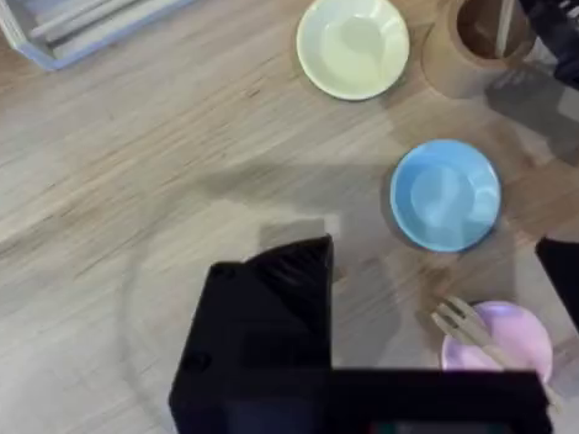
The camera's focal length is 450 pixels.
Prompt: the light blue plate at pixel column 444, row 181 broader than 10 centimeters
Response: Nope.

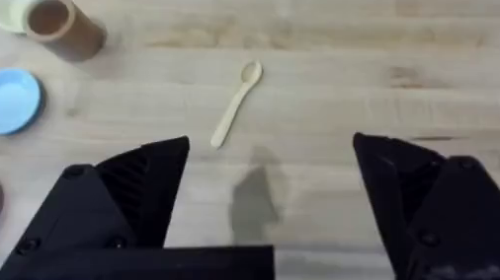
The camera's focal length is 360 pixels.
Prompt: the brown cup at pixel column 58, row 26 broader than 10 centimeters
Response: Nope.

